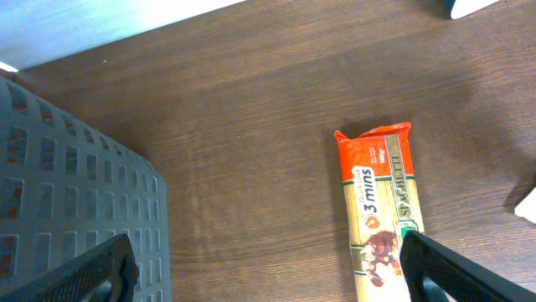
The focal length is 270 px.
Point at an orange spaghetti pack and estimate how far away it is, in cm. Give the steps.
Position in the image: (377, 164)
Edge pixels: (348, 219), (420, 209)
Size in pixels = √((420 − 348)² + (219 − 209)²) = 73 px
Actual size ≈ 8.1 cm
Distance from the camera = focal length × actual size ÷ size in pixels = 270 × 8.1 ÷ 73 = 30.0 cm
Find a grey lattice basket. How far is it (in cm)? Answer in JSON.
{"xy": [85, 190], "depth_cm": 23.2}
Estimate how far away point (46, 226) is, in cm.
19.0
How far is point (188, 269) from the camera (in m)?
0.376
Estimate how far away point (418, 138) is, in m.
0.358
